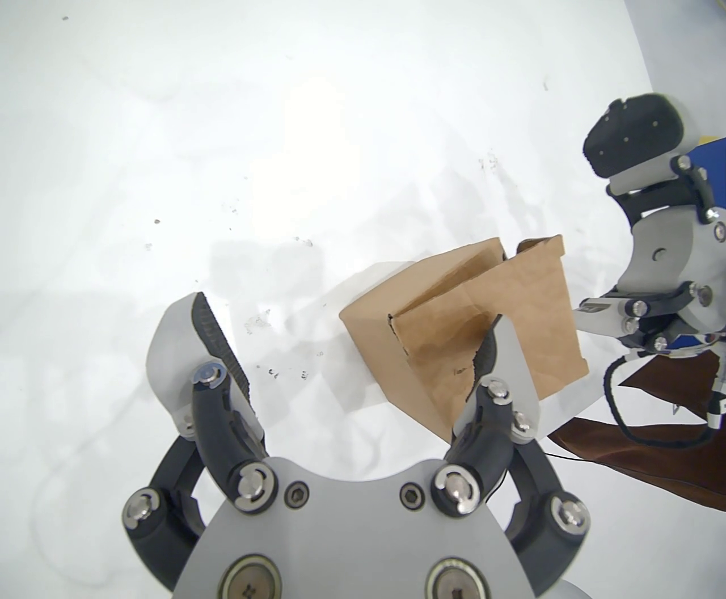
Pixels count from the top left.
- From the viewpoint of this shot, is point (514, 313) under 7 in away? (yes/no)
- Yes
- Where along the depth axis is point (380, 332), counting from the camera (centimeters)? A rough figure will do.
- About 14 cm
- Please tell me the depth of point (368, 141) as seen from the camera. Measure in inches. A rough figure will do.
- About 8 in
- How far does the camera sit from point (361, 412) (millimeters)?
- About 203 mm
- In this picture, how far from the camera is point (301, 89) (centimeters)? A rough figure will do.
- About 18 cm
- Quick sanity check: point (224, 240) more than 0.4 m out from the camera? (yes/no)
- No
